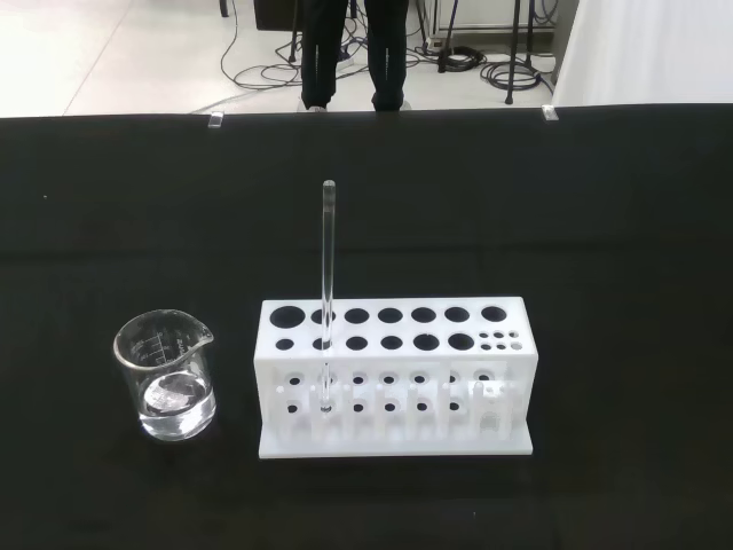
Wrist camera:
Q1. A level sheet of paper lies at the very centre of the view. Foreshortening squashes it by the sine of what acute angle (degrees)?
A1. 40 degrees.

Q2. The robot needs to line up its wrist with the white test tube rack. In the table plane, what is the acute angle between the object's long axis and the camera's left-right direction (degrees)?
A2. 1 degree.

